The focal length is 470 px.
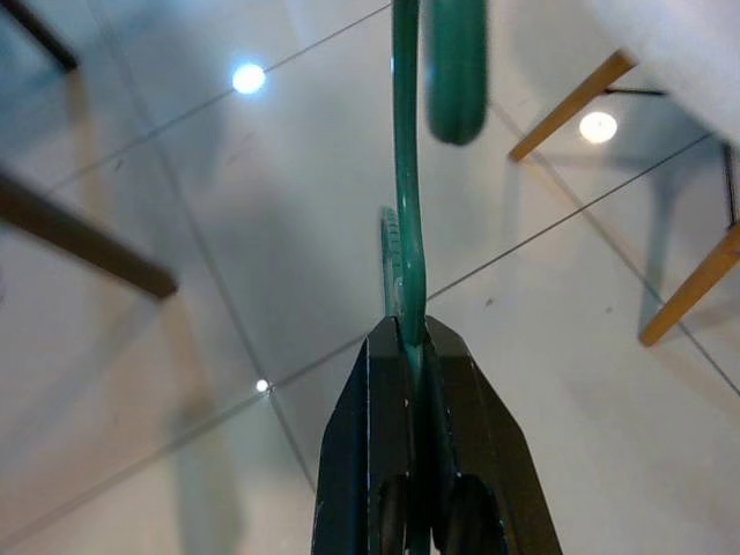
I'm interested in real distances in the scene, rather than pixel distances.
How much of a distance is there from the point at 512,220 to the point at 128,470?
0.712 m

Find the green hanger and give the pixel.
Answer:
[407,231]

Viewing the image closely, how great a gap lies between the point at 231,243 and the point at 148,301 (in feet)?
0.553

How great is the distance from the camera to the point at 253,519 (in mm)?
646

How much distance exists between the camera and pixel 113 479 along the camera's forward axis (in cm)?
69.6

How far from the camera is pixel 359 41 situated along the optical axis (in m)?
0.941

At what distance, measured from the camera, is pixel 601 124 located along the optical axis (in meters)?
0.832

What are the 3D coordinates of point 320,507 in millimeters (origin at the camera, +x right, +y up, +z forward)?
(-7, -33, 66)

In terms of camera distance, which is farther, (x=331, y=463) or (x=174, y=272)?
(x=174, y=272)

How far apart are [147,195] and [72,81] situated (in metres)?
0.363

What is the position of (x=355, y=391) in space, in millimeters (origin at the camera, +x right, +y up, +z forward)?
(-2, -19, 79)

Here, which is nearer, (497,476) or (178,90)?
(497,476)

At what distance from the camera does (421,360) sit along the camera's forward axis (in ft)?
0.288

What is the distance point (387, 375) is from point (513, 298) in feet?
2.251

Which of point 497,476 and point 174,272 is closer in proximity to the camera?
point 497,476

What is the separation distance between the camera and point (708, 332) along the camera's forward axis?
0.705m

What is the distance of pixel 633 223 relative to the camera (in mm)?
770

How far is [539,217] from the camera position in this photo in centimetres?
77.8
